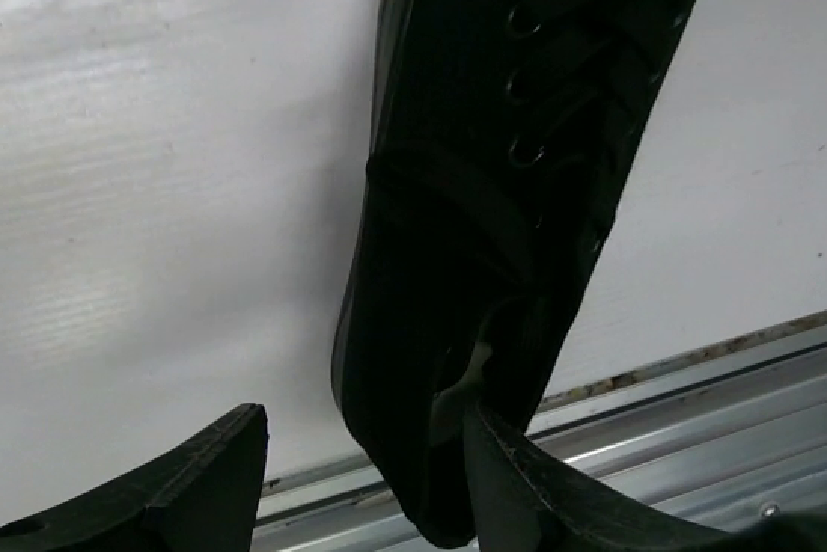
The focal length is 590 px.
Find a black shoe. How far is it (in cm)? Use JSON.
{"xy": [518, 86], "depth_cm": 15.3}
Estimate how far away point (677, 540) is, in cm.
6.3
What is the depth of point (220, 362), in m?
0.22
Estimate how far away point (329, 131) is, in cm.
19.4
